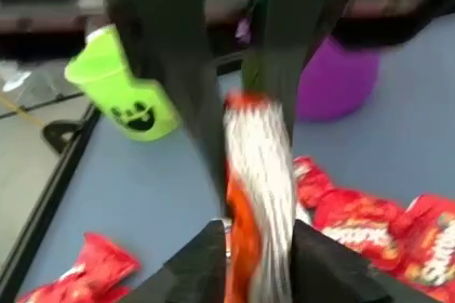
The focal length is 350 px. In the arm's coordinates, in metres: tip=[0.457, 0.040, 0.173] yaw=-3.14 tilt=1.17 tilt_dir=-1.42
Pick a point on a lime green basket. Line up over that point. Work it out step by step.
Lime green basket: at (131, 97)
Spot straight below the gripper: (258, 242)
Gap right in the image ≈ -0.160 m
Gap up in the image ≈ 0.303 m
Image right, in the arm's axes = (cos(yaw), sin(yaw)) = (cos(-3.14), sin(-3.14)) = (-1.000, -0.002)
Image up, in the arm's axes = (-sin(yaw), cos(yaw)) = (0.002, -1.000)
Move = gap right * image right + gap up * image up = -0.160 * (-1.000, -0.002) + 0.303 * (0.002, -1.000) = (0.161, -0.303) m
New position = tip + move = (0.457, 0.040) + (0.161, -0.303) = (0.618, -0.263) m
Distance to move = sqrt(0.161^2 + (-0.303)^2) = 0.343 m
Already lined up (within 0.02 m)? 0.343 >= 0.02, so no
